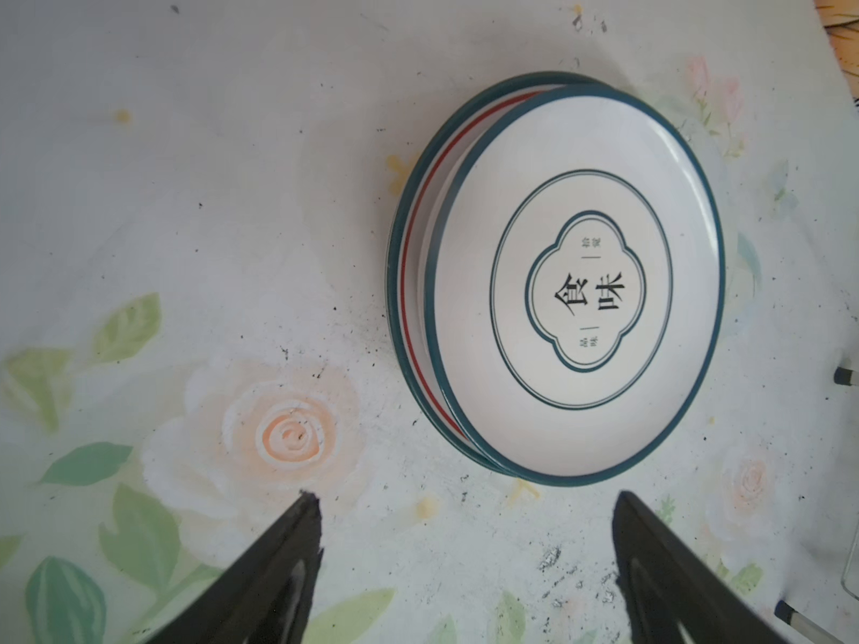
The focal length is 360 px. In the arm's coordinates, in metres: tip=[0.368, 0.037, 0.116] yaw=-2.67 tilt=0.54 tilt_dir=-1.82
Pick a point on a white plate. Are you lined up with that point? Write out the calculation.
White plate: pixel (480, 112)
Going straight down, the gripper lands at: (391, 399)
Gap right in the picture ≈ 0.034 m
Gap up in the picture ≈ 0.128 m
Picture right, in the arm's axes = (cos(yaw), sin(yaw)) = (cos(-2.67), sin(-2.67)) = (-0.891, -0.454)
Picture up, in the arm's axes = (-sin(yaw), cos(yaw)) = (0.454, -0.891)
Move = gap right · picture right + gap up · picture up = 0.034 · (-0.891, -0.454) + 0.128 · (0.454, -0.891) = (0.028, -0.129) m
New position = tip + move = (0.368, 0.037) + (0.028, -0.129) = (0.396, -0.092) m
Length of the move = √(0.028² + (-0.129)²) = 0.132 m
Lined up (within 0.02 m)? 0.132 ≥ 0.02, so no
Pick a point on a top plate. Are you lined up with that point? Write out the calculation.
Top plate: pixel (576, 266)
Going straight down, the gripper lands at: (391, 399)
Gap right in the picture ≈ 0.088 m
Gap up in the picture ≈ 0.065 m
Picture right, in the arm's axes = (cos(yaw), sin(yaw)) = (cos(-2.67), sin(-2.67)) = (-0.891, -0.454)
Picture up, in the arm's axes = (-sin(yaw), cos(yaw)) = (0.454, -0.891)
Move = gap right · picture right + gap up · picture up = 0.088 · (-0.891, -0.454) + 0.065 · (0.454, -0.891) = (-0.049, -0.098) m
New position = tip + move = (0.368, 0.037) + (-0.049, -0.098) = (0.319, -0.061) m
Length of the move = √((-0.049)² + (-0.098)²) = 0.110 m
Lined up (within 0.02 m)? 0.110 ≥ 0.02, so no
